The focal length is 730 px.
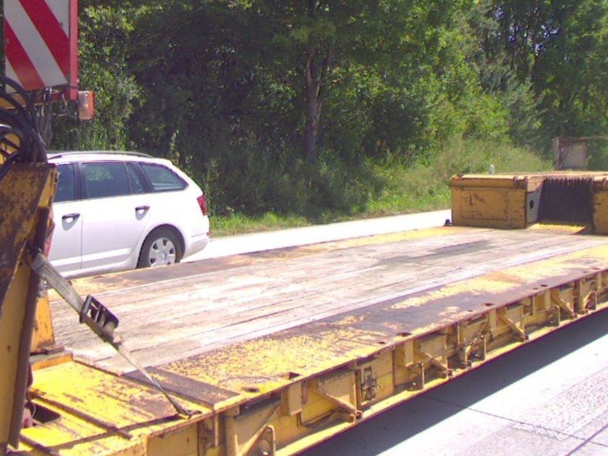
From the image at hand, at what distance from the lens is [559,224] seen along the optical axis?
32.6 ft

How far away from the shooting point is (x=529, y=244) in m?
7.78

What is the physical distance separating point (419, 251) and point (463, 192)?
366 centimetres

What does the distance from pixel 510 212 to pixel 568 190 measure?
785 mm

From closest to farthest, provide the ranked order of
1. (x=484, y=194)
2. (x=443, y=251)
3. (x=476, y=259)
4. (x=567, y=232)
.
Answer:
(x=476, y=259) < (x=443, y=251) < (x=567, y=232) < (x=484, y=194)

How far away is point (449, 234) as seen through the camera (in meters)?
8.66

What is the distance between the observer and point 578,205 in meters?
10.2

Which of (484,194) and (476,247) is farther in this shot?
(484,194)

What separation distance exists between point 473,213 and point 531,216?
27.6 inches

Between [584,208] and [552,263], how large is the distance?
13.1 feet

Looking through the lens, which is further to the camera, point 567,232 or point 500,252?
point 567,232

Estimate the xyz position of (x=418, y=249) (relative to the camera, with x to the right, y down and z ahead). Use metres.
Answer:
(1.01, 0.17, 7.26)

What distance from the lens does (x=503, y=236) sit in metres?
8.51

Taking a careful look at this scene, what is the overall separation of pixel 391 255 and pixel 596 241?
2.50 m

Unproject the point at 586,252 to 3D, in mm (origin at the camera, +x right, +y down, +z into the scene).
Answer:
(2443, 170, 7266)

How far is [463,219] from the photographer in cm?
1047

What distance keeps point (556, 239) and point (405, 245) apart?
173 centimetres

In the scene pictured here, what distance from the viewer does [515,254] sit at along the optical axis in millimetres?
7093

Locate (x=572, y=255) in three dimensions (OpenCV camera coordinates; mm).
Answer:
(2253, 191, 7042)

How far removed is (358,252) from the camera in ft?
22.7

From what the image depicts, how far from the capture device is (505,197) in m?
10.1

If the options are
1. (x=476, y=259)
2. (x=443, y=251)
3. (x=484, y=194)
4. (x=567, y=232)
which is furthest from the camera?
(x=484, y=194)

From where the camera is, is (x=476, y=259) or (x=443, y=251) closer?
(x=476, y=259)
